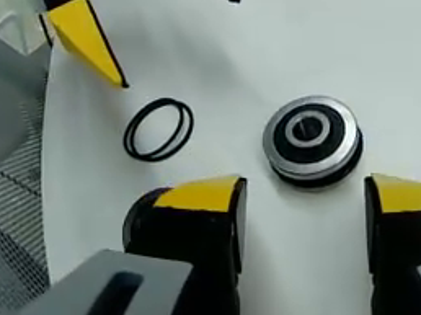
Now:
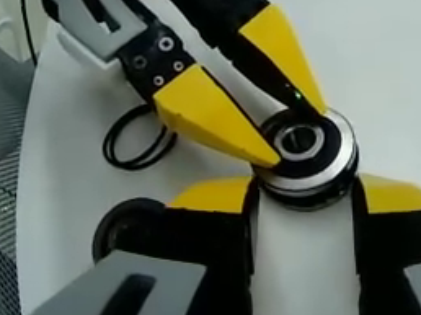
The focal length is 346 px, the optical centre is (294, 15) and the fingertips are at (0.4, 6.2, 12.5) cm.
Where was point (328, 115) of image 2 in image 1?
[333, 105]
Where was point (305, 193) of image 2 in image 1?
[312, 177]
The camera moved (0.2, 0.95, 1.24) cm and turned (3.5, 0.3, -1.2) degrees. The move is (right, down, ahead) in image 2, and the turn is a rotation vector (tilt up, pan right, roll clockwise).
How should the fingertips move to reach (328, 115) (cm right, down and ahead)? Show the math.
Match in image 1: (333, 105)
Lens distortion: small
Without the rotation = (333, 105) rotated by (-3.5, -0.3, 1.2) degrees = (330, 129)
Disparity in y = 129 − 115 = 14 px
Pixels from centre = 129 − 15 = 114 px
Depth = (focal length × move down − pixels from centre × move ahead) / disparity = (346 × 0.95 − 114 × 1.24) / 14 = (328.7 − 141.36) / 14 = 187.34 / 14 = 13.4 cm
Right of the camera ≈ 1.4 cm
Down from the camera ≈ 4.0 cm
From the fingertips = (right, down, depth) − fingertips = (1.4, 4.0, 13.4) − (0.4, 6.2, 12.5) = (1.0, -2.2, 0.9) cm
If I closed now, would that point be between the fingertips? no
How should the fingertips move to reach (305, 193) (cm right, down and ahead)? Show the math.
Match in image 1: (312, 177)
Lens distortion: too large to triangulate
Estimated depth ≈ 11.2 cm
Right of the camera ≈ 0.4 cm
Down from the camera ≈ 6.4 cm
From the fingertips = (right, down, depth) − fingertips = (0.4, 6.4, 11.2) − (0.4, 6.2, 12.5) = (0.0, 0.2, -1.3) cm
If I closed now, would that point be between the fingertips? yes
